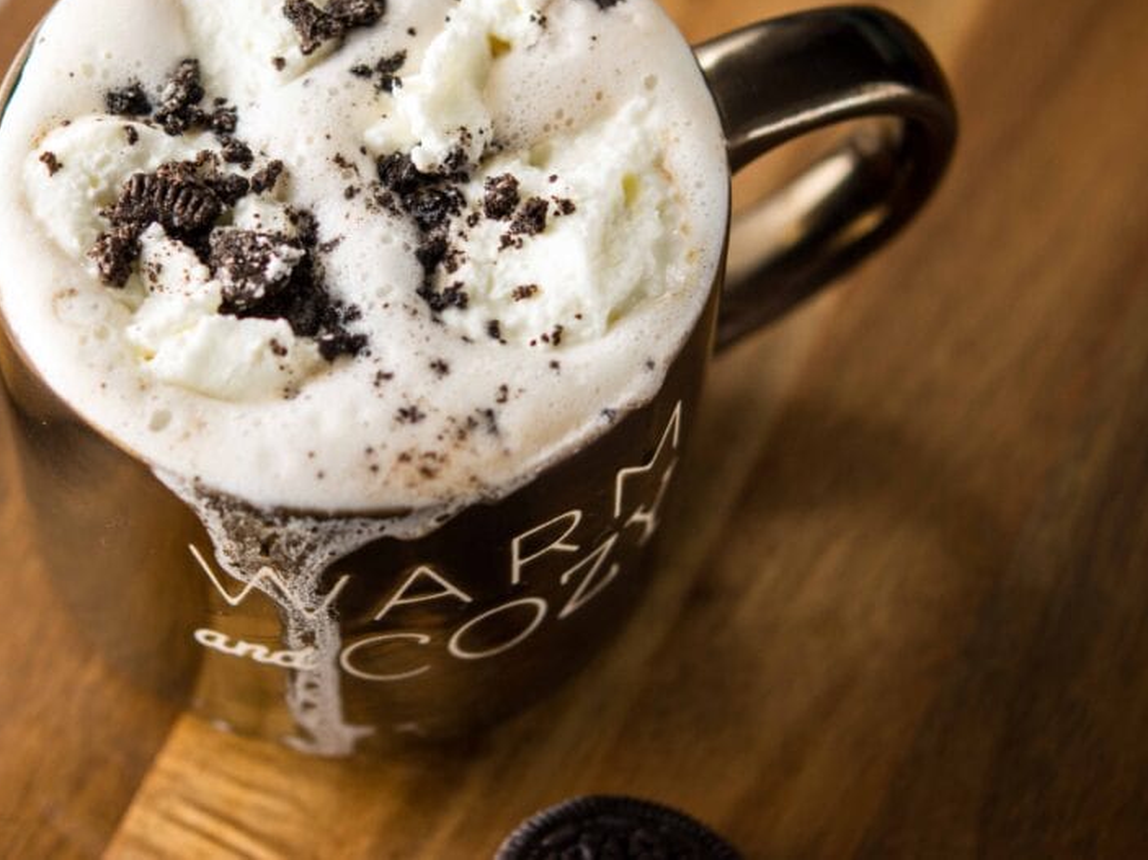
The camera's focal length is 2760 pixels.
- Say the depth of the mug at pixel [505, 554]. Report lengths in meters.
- 0.308 meters.
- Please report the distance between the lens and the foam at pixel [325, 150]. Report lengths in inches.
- 12.3 inches.
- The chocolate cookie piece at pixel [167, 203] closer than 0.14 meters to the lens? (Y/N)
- N.
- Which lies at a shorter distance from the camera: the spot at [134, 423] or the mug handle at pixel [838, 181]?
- The spot at [134, 423].
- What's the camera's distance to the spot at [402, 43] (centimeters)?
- 32.0 centimeters.
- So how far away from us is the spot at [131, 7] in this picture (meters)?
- 0.320 meters.
